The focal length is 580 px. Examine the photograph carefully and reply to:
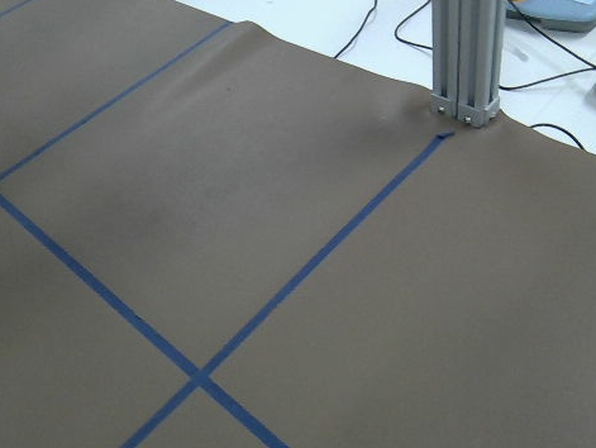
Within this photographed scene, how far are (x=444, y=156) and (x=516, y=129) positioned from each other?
0.08 m

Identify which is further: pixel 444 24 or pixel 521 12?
pixel 521 12

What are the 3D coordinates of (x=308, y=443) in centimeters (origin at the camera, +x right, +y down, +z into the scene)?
(0.7, 16.0, 41.8)

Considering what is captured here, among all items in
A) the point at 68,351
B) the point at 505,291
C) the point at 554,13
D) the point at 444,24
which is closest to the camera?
the point at 505,291

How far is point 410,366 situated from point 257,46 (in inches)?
20.25

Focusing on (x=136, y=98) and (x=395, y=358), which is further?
(x=136, y=98)

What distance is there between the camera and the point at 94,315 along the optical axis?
53.7 centimetres

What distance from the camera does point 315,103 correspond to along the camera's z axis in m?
0.69

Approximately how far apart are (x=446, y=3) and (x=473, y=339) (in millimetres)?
305

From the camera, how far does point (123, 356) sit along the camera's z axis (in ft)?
1.64

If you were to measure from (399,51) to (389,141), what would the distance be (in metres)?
0.35

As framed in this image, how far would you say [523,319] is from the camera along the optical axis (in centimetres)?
45.3

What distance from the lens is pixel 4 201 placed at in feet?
2.21

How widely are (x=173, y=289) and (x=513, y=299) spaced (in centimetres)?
29.8

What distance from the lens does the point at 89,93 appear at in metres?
0.80

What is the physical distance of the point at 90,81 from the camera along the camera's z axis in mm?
818

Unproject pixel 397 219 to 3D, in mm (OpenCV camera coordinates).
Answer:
(94, -4, 547)

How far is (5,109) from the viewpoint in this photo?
0.81 m

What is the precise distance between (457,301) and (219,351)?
0.662ft

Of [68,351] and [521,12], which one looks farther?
[521,12]

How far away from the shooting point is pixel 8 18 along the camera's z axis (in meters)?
1.00

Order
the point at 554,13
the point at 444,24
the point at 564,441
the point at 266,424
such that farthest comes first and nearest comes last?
the point at 554,13 > the point at 444,24 > the point at 266,424 > the point at 564,441

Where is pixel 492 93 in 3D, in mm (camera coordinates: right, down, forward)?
(194, -131, 584)
